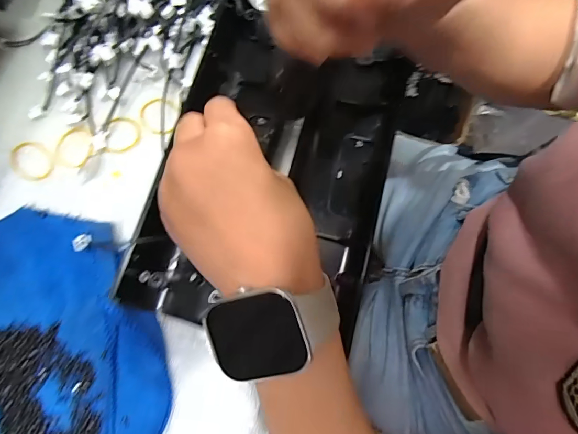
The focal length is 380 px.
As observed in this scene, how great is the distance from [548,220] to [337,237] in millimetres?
131

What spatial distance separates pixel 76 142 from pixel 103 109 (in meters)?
0.03

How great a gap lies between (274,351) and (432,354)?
28.1 cm

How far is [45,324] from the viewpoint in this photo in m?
0.23

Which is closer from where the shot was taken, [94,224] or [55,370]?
[55,370]

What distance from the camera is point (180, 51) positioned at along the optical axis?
11.55 inches

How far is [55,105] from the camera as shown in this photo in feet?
0.89

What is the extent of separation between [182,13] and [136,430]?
0.29m

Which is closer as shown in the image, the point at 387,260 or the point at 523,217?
the point at 523,217

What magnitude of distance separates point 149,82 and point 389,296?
35.2 centimetres

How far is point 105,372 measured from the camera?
22.9 cm

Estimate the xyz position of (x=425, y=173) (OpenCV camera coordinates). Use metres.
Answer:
(0.178, -0.056, 0.509)

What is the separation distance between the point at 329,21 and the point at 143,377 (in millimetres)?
222

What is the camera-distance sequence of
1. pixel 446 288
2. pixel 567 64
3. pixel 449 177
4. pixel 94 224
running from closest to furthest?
1. pixel 94 224
2. pixel 567 64
3. pixel 446 288
4. pixel 449 177

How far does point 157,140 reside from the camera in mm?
276

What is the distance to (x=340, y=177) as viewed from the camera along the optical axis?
28.2 cm

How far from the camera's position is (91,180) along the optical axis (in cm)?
26.5

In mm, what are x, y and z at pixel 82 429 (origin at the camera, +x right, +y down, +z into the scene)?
(-124, 127, 220)

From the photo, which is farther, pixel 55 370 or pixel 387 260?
pixel 387 260

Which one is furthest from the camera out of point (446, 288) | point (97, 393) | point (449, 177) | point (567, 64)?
point (449, 177)

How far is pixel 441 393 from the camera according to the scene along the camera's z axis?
1.322ft

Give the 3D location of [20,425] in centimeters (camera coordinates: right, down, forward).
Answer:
(-16.0, 12.4, 21.5)

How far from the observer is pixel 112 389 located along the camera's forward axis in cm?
22.9
